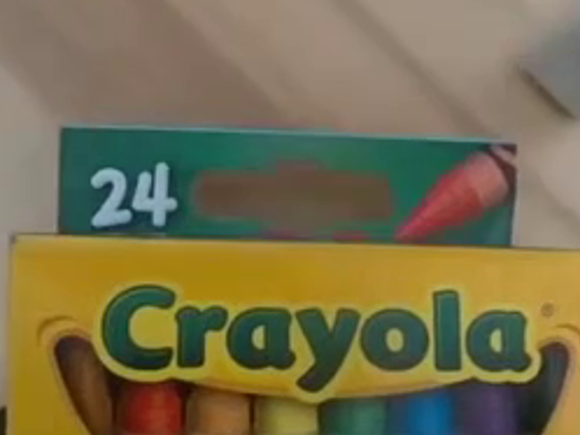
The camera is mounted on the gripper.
Along the depth axis, the point at [140, 157] lies beyond the point at [483, 426] by 0.022 metres.
From the viewpoint of this photo, the point at [285, 210] is 0.107 metres away.
The point at [285, 210] lies at a distance from the point at [483, 426] of about 0.040 metres.
Relative to the camera, the point at [196, 433] sits at a depth of 0.080 metres.
Measured from the camera, the point at [292, 433] is 0.081 metres away.
Relative to the camera, the point at [257, 15] sits at a depth of 0.132 metres.
The Euclidean distance from the point at [257, 15] to the point at [385, 254] measures 0.063 metres.
